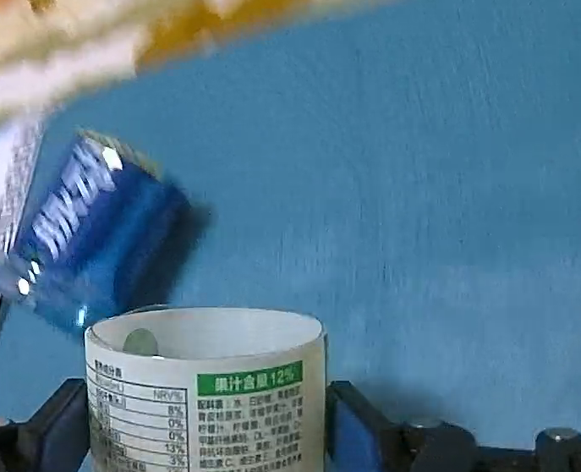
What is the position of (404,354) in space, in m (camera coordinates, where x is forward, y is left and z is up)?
(0.239, -0.045, -0.045)

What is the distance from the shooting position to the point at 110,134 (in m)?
0.378

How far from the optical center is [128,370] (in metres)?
0.113

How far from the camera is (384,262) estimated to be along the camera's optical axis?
0.853 ft

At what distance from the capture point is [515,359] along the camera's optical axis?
219 mm

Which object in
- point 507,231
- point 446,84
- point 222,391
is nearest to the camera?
point 222,391

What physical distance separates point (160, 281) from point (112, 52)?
56.4 cm

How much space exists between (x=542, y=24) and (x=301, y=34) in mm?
134

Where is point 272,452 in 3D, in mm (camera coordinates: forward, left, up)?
(114, 3, -41)

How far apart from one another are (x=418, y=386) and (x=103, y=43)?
717 mm

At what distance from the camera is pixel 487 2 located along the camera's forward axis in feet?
0.975

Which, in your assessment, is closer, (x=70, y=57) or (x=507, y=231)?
(x=507, y=231)

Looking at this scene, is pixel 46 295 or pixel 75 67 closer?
pixel 46 295

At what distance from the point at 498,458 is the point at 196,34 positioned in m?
0.691

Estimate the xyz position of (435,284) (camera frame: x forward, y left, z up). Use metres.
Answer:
(0.246, -0.058, -0.019)

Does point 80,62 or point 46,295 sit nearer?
point 46,295

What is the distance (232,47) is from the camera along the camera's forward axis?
1.197 ft

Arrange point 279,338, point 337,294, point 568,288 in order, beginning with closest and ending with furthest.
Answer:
point 279,338 → point 568,288 → point 337,294

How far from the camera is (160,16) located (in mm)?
764

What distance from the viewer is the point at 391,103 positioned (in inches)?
11.62

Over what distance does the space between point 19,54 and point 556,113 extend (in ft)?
2.800

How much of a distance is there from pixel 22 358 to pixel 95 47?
0.589 metres

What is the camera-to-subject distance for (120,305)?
0.279 m
